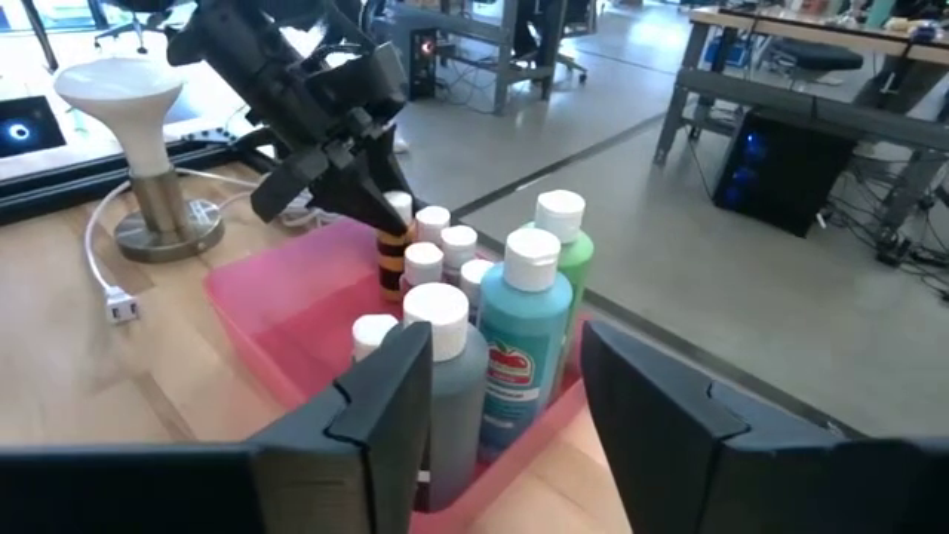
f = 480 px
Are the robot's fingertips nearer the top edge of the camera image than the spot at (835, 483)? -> Yes.
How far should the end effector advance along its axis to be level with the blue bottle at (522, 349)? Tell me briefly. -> 5.0 in along the approach axis.
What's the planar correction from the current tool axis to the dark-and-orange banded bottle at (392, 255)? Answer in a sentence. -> It's 3.2 in left and 3.4 in down.
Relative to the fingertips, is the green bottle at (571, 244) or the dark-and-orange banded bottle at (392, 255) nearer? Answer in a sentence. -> That's the green bottle.
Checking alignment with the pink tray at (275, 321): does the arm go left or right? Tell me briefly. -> Hmm, left.
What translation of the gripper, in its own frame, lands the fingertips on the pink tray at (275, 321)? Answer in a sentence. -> Measured from the fingertips in the gripper's own frame, the pink tray at (275, 321) lies 7.0 in left, 5.3 in down and 10.5 in forward.
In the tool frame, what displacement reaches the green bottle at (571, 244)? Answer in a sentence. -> It's 1.9 in right, 1.4 in down and 6.9 in forward in the gripper's frame.
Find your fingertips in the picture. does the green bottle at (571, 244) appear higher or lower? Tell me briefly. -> In the picture, the green bottle at (571, 244) appears higher than the fingertips.
